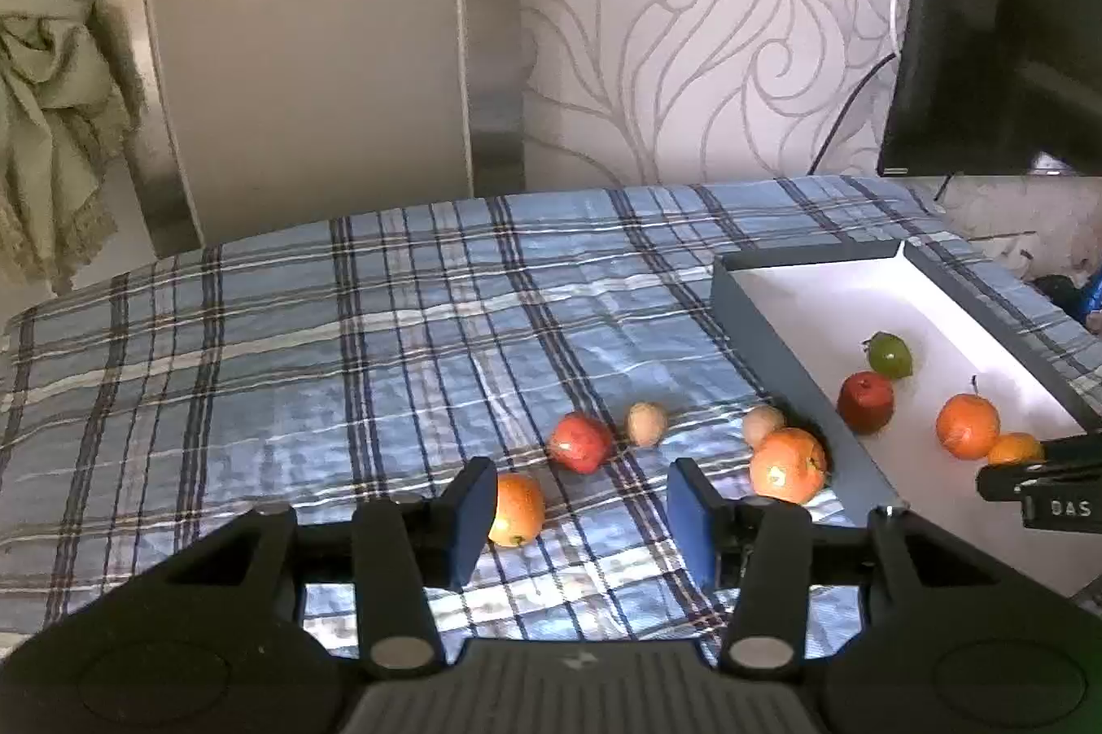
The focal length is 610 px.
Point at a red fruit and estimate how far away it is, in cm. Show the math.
Pixel: (581, 443)
Endpoints: (558, 423), (605, 462)
Size in the image = sqrt((605 - 558)^2 + (462 - 423)^2) = 61 px
Physical size: about 3.0 cm
Distance from the camera = focal length * physical size / size in the image = 610 * 3.0 / 61 = 30.0 cm
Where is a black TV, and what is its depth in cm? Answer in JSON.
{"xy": [1033, 24], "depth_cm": 61.4}
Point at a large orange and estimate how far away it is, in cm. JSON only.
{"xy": [789, 465], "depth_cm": 27.2}
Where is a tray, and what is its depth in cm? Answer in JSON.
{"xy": [780, 349], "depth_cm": 32.7}
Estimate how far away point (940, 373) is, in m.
0.36
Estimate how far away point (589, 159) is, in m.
0.67
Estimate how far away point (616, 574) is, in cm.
25.6
